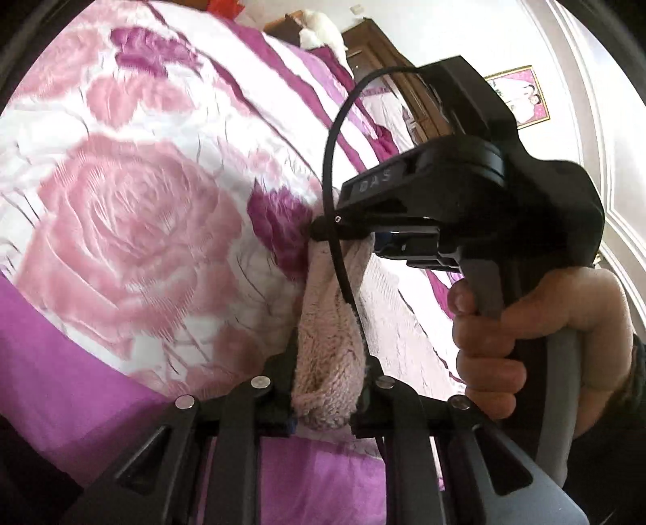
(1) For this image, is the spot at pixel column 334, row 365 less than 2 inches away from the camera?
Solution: No.
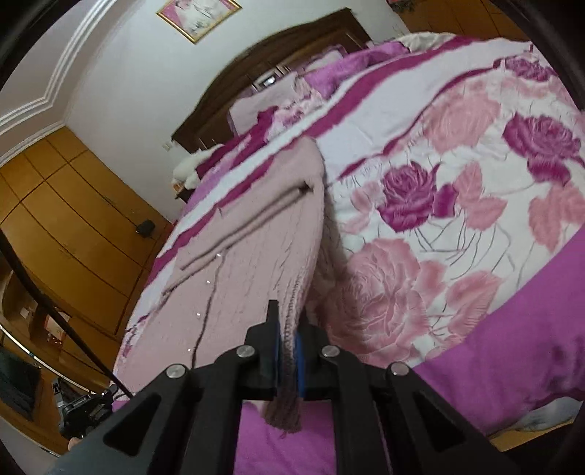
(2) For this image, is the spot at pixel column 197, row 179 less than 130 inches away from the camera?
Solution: Yes.
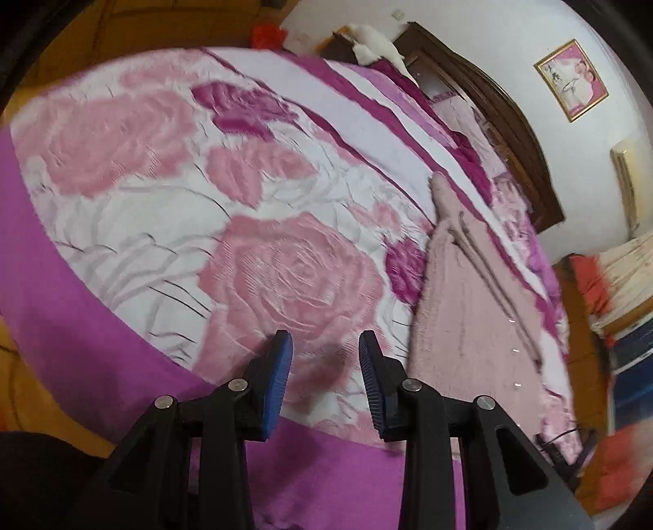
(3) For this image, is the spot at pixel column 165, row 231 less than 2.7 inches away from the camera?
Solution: No.
